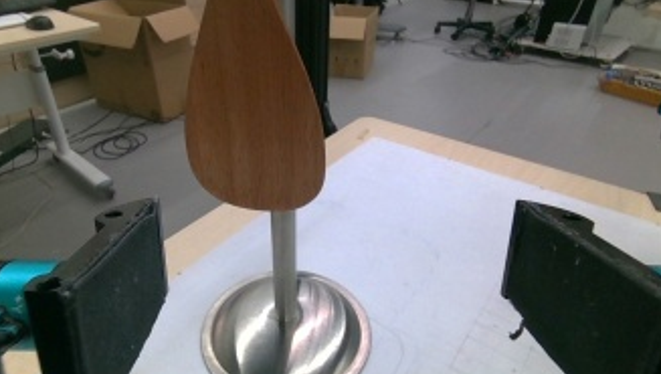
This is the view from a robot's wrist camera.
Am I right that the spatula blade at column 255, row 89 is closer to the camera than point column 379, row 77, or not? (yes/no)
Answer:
yes
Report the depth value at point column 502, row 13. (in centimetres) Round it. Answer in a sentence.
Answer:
The z-distance from the camera to point column 502, row 13 is 436 centimetres.
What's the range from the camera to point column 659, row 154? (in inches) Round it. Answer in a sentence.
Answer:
In this image, the depth of point column 659, row 154 is roughly 84 inches.
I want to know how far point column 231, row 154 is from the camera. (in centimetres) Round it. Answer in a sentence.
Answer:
The range from the camera to point column 231, row 154 is 21 centimetres.
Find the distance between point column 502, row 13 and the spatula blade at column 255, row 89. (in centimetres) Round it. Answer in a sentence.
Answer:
In the real scene, point column 502, row 13 and the spatula blade at column 255, row 89 are separated by 476 centimetres, point to point.
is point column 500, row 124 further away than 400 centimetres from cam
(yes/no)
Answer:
no
